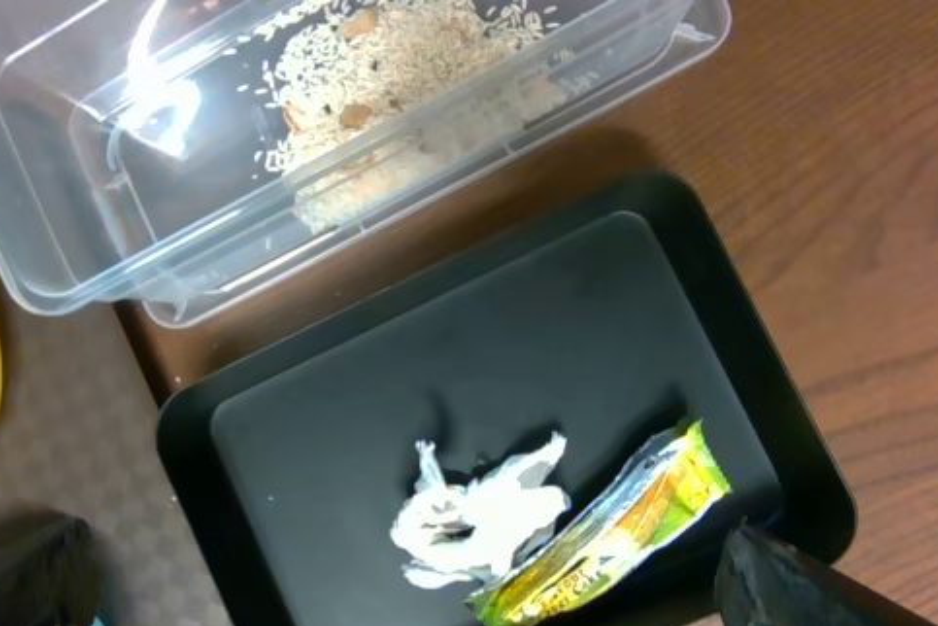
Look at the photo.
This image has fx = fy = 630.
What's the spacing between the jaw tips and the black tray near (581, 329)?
Close to 24 centimetres.
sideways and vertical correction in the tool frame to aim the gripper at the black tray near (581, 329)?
In the end effector's frame, pointing the fingers straight at the black tray near (581, 329) calls for a shift of 9 centimetres to the right and 5 centimetres down.
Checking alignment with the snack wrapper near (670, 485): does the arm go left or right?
I'd say right.
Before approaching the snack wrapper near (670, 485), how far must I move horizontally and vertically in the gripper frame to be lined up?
It's 12 centimetres to the right and 11 centimetres down.
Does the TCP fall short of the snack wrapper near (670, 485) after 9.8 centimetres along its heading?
yes
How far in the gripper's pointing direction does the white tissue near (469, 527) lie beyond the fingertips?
17 centimetres.
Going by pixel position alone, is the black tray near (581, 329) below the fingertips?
No.
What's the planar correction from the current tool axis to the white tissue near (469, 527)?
To line the gripper up with the white tissue near (469, 527) in its own frame, it should move 3 centimetres to the right and 13 centimetres down.
